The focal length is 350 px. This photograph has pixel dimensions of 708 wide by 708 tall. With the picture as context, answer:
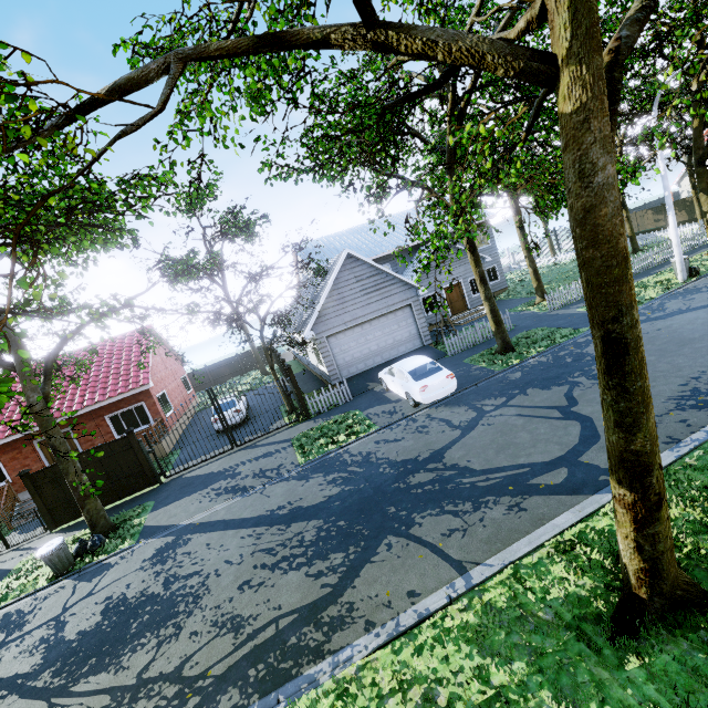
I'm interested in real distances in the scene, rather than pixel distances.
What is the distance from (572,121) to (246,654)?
8.46m

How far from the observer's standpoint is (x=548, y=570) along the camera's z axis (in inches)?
210

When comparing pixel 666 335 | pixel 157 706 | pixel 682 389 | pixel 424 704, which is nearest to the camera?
pixel 424 704

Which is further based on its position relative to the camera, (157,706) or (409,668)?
(157,706)

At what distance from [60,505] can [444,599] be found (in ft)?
50.2

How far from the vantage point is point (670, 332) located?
1188cm

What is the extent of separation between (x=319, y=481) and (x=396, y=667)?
5.92 meters

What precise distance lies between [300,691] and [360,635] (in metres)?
1.06

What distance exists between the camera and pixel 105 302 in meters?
6.94

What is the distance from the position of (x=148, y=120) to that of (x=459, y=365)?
14.1 meters

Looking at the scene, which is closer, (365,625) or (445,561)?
(365,625)

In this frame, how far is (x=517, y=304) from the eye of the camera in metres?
23.6

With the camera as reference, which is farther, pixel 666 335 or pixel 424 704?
pixel 666 335

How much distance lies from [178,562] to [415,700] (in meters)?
7.09

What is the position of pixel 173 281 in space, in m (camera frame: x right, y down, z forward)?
(-8.23, -3.30, 16.11)

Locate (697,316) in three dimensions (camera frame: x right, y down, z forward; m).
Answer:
(11.97, -1.29, 12.34)

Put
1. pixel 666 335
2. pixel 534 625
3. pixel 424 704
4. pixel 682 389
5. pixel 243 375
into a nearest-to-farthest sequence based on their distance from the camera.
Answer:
pixel 424 704
pixel 534 625
pixel 682 389
pixel 666 335
pixel 243 375

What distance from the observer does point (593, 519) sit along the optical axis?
599 centimetres

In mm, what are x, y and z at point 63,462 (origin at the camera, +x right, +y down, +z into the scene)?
(-9318, 3497, 11359)

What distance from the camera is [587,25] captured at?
314cm

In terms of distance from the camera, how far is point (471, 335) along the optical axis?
18.1m

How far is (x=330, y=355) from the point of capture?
711 inches

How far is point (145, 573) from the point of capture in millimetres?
9055
